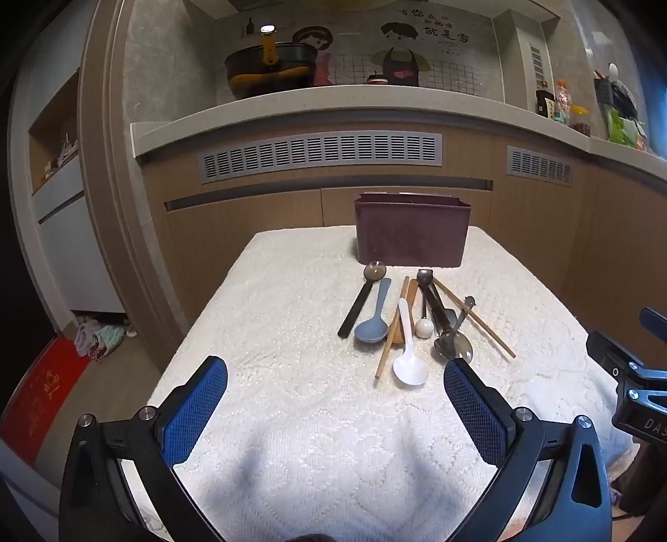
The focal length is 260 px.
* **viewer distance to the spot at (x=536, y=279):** 34.5 cm.
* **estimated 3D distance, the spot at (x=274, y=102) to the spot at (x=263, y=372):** 52.5 cm.
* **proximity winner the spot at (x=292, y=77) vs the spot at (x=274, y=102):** The spot at (x=274, y=102).
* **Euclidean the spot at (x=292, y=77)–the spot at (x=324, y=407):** 81.6 cm.
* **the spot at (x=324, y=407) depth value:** 20.1 cm.
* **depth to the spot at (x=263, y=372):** 23.8 cm.
